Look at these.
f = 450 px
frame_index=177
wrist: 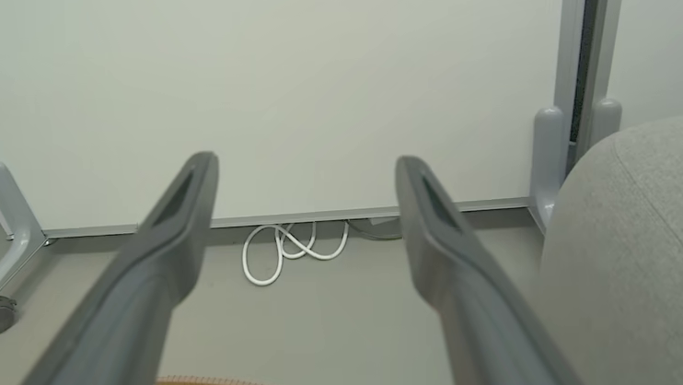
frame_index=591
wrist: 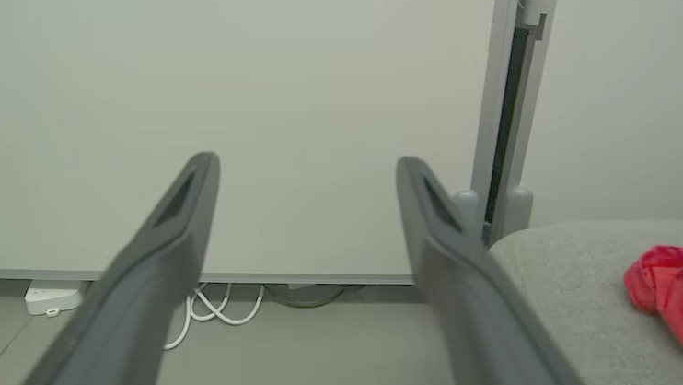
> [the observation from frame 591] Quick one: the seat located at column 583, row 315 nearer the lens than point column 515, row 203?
Yes
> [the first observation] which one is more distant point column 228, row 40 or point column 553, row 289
Point column 228, row 40
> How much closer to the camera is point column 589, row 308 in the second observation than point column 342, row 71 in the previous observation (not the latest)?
30.6 centimeters
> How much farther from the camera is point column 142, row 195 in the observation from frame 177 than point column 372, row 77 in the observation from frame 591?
18.8 centimeters
